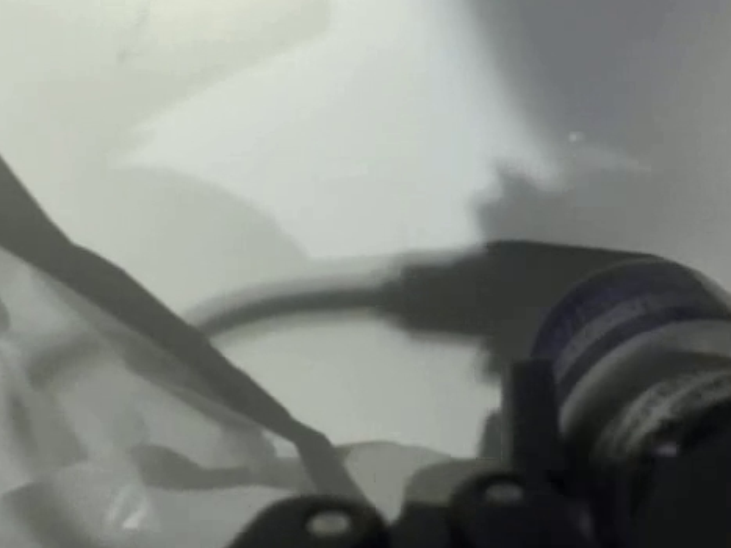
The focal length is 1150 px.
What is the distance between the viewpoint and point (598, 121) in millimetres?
220

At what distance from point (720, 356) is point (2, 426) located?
11.3cm

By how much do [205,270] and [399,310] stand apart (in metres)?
0.04

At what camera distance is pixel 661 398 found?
146 mm

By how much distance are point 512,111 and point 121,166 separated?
0.08 meters

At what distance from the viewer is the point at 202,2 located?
0.22m

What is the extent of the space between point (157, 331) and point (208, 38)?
0.06 metres

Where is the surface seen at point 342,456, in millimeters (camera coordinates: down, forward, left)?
(37, 238, 4)

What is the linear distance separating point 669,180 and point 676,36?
2.8cm

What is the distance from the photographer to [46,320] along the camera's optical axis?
0.20 metres

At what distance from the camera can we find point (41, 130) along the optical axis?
23.0cm

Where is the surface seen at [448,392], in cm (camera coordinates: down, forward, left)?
(2.4, 23.4, -1.7)

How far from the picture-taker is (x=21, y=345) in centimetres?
19.0

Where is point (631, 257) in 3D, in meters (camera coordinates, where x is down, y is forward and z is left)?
(-0.003, 0.225, -0.053)

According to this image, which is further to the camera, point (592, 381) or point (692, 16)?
point (692, 16)

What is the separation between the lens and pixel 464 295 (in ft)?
0.75

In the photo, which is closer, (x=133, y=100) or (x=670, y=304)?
(x=670, y=304)

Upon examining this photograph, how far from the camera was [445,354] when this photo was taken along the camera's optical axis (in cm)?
23.3

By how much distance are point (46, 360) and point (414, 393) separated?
7.5 centimetres

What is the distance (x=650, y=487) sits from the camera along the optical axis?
13.9 cm

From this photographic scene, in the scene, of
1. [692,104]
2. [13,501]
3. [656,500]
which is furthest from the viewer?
[692,104]

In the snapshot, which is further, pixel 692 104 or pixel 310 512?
pixel 692 104

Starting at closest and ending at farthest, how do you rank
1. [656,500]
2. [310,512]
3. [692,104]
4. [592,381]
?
[310,512] → [656,500] → [592,381] → [692,104]
